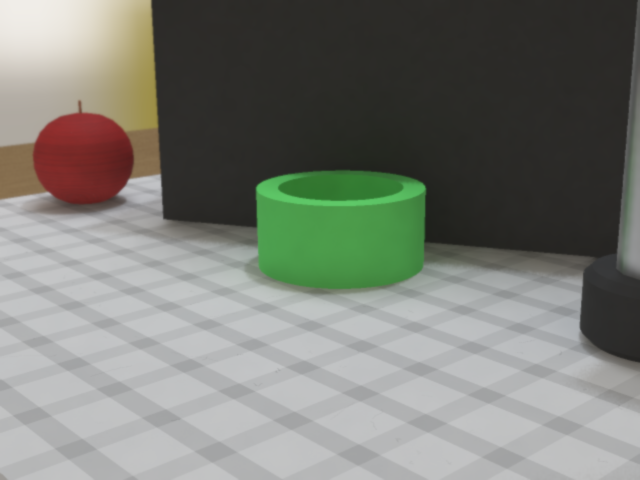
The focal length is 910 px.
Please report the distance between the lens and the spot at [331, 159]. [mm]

606 mm.

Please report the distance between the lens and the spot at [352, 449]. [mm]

334 mm.

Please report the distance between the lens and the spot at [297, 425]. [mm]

353 mm.

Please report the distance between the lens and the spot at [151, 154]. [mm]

4788 mm.

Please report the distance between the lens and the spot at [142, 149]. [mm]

4942 mm.

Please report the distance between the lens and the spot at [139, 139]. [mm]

5278 mm.

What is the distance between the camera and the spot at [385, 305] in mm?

486 mm.

